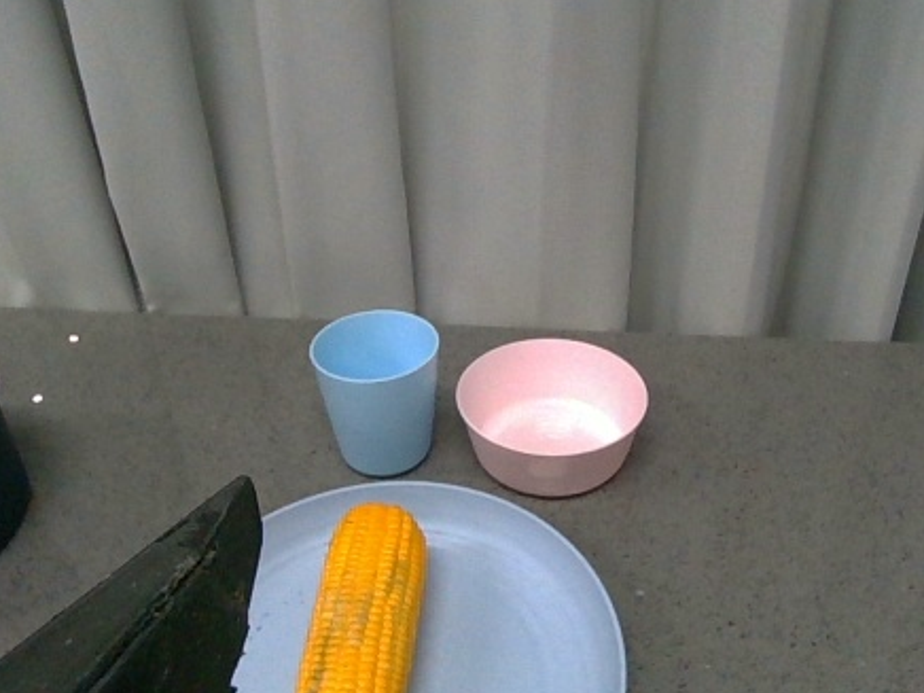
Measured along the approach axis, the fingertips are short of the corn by 184 mm.
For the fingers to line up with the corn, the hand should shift 79 mm left.
